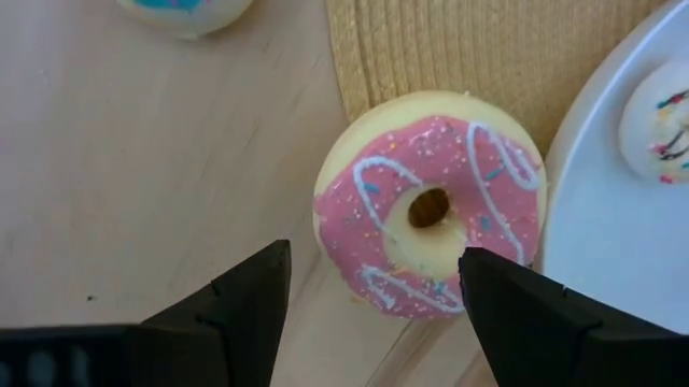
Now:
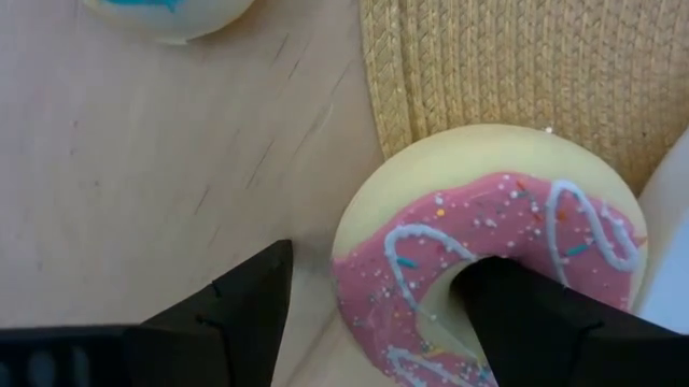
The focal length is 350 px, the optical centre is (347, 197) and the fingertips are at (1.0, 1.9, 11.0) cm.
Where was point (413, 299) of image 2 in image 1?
[378, 220]
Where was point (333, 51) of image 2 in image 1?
[308, 43]
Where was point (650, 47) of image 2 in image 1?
[543, 40]
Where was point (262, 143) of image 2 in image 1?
[254, 117]
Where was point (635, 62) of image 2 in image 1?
[534, 51]
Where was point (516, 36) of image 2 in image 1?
[444, 31]
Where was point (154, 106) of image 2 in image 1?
[170, 89]
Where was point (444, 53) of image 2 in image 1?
[391, 44]
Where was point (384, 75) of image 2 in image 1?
[347, 61]
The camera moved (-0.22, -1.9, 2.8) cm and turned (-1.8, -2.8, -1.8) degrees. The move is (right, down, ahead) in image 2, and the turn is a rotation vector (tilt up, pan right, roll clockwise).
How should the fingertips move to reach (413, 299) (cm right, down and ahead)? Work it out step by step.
Match in image 1: (378, 220)
Lens distortion: small
Corrected for the turn = (378, 220) rotated by (1.8, 2.8, 1.8) degrees = (395, 210)
Parallax in y = 210 - 299 = -89 px
Pixels from centre = 210 - 197 = 13 px
Depth = (focal length * move down - pixels from centre * move ahead) / parallax = (350 * (-1.9) - 13 * 2.8) / (-89) = (-665 - 36.4) / (-89) = -701.4 / (-89) = 7.9 cm
Right of the camera = (x - centre x) * depth / focal length = (413 - 347) * 7.9 / 350 = 1.5 cm
Down from the camera = (y - centre y) * depth / focal length = (299 - 197) * 7.9 / 350 = 2.3 cm
From the fingertips = (right, down, depth) - fingertips = (1.5, 2.3, 7.9) - (1.0, 1.9, 11.0) = (0.5, 0.4, -3.1) cm
Between the fingers? maybe
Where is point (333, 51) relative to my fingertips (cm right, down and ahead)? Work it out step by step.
Match in image 1: (308, 43)
Lens distortion: small
Corrected for the turn = (308, 43) rotated by (1.8, 2.8, 1.8) degrees = (330, 29)
Parallax in y = 29 - 51 = -22 px
Pixels from centre = 29 - 197 = -168 px
Depth = (focal length * move down - pixels from centre * move ahead) / parallax = (350 * (-1.9) - (-168) * 2.8) / (-22) = (-665 - (-470.4)) / (-22) = -194.6 / (-22) = 8.8 cm
Right of the camera = (x - centre x) * depth / focal length = (333 - 347) * 8.8 / 350 = -0.4 cm
Down from the camera = (y - centre y) * depth / focal length = (51 - 197) * 8.8 / 350 = -3.7 cm
From the fingertips = (right, down, depth) - fingertips = (-0.4, -3.7, 8.8) - (1.0, 1.9, 11.0) = (-1.4, -5.6, -2.2) cm
Between the fingers? no
